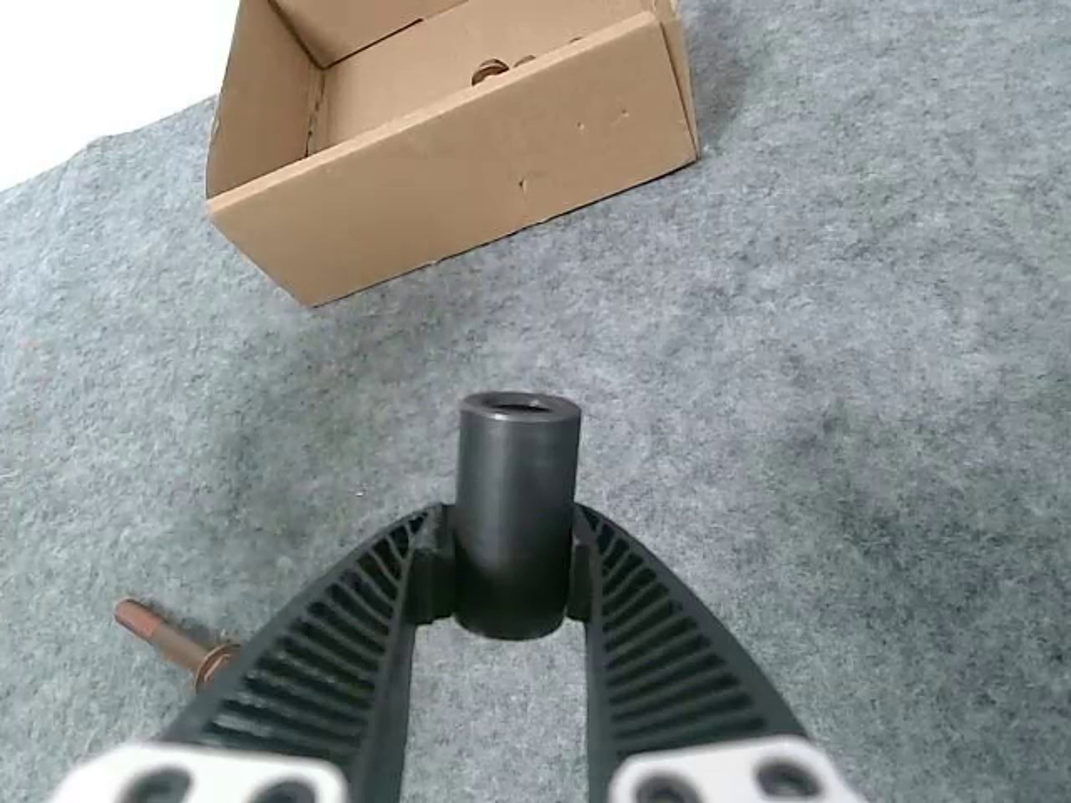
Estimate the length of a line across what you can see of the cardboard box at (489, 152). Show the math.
Physical span: about 20.3 cm
Edges: (210, 152), (695, 152)
Apparent span = 695 - 210 = 485 px
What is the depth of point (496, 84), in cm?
25.9
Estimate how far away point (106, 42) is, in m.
0.445
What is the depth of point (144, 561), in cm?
30.8
